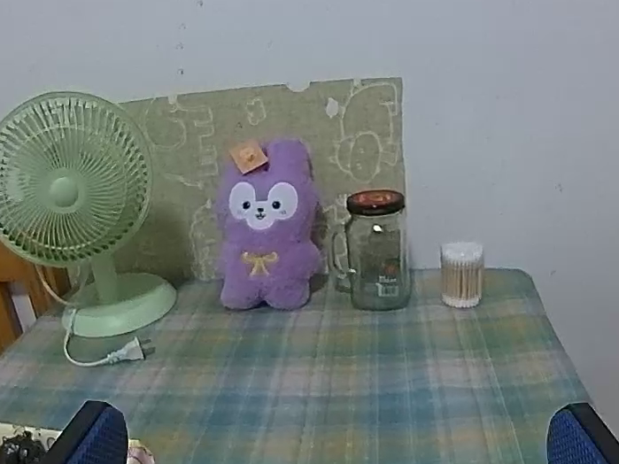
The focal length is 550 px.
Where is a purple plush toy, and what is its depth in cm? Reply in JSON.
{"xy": [268, 209], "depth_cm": 68.8}
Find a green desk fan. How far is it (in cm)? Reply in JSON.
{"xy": [66, 181], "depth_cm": 55.2}
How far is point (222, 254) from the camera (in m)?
0.71
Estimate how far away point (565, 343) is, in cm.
81.8
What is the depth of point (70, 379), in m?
0.57
